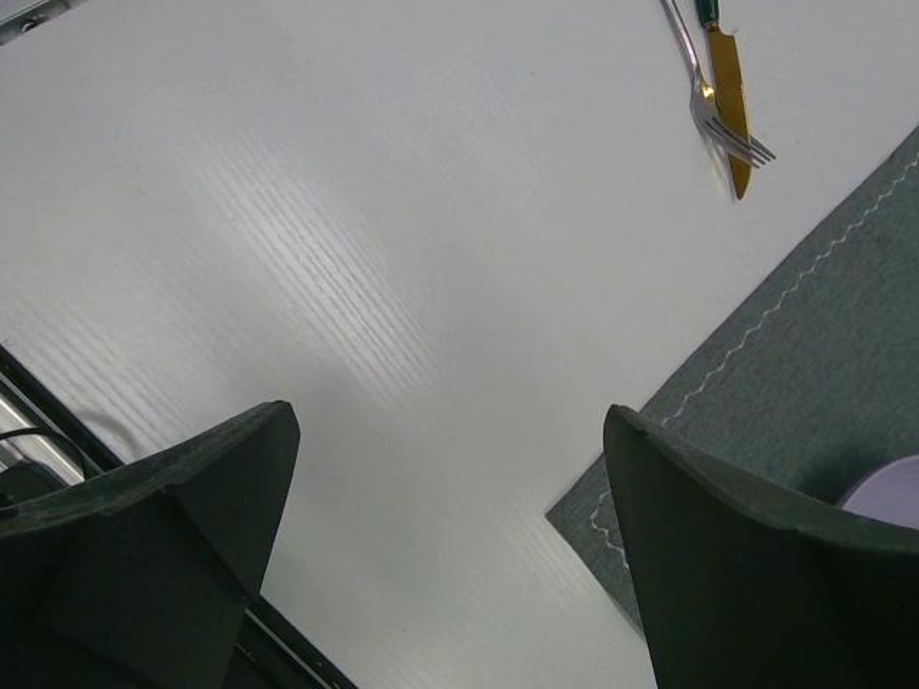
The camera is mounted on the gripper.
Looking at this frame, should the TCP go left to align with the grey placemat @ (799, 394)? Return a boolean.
false
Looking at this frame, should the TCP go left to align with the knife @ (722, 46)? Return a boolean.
false
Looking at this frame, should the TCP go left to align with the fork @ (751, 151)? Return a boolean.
false
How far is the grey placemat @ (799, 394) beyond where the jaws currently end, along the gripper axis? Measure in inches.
The grey placemat @ (799, 394): 6.0 in.
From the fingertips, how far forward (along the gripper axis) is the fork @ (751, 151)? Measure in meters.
Roughly 0.251 m ahead of the tips.
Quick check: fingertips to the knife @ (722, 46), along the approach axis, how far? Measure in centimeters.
30.6 cm more.
